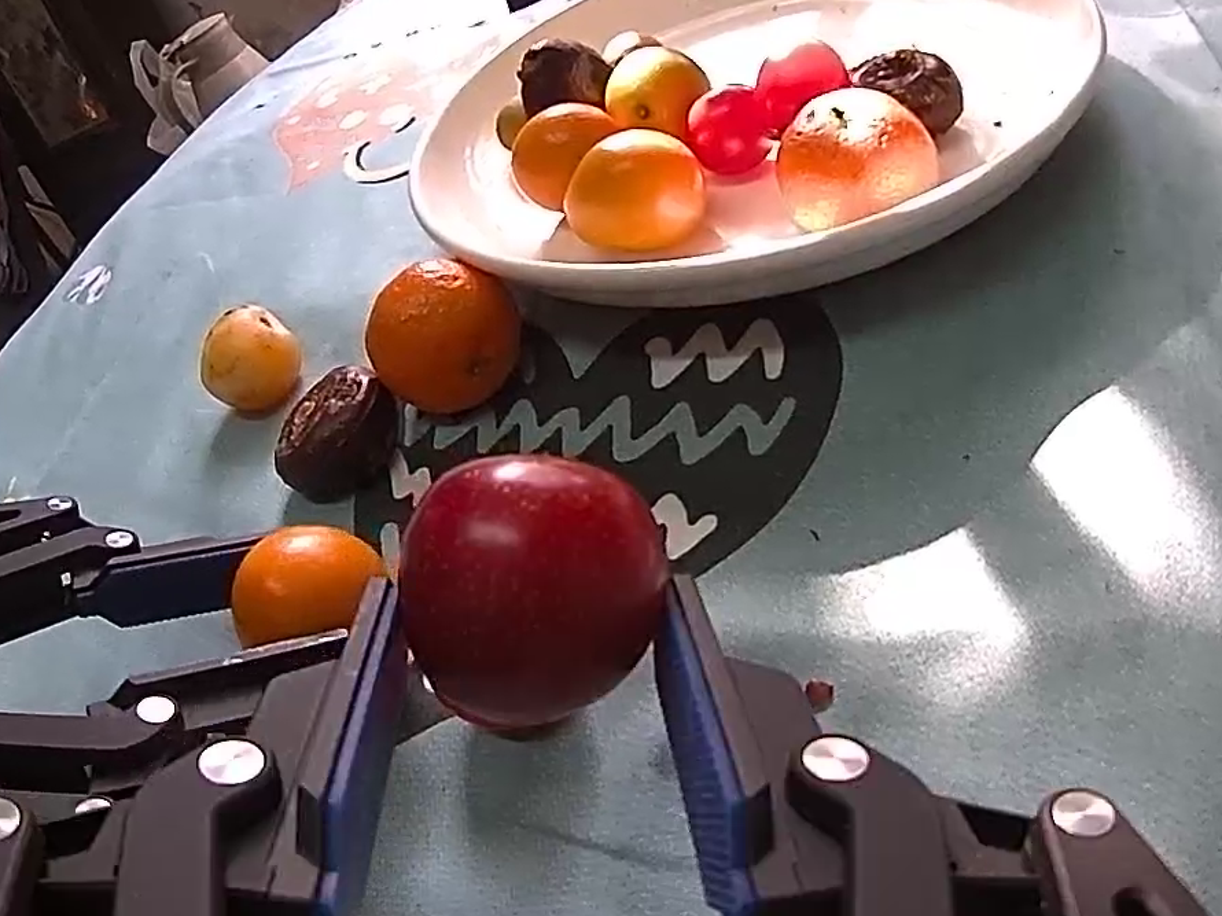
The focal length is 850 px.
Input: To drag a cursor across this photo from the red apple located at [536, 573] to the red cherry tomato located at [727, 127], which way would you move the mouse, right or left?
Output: right
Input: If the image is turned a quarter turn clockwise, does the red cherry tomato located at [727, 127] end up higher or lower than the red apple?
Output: lower
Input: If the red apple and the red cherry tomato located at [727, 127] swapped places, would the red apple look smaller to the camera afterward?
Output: yes
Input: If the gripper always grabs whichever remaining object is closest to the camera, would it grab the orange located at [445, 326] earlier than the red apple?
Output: no
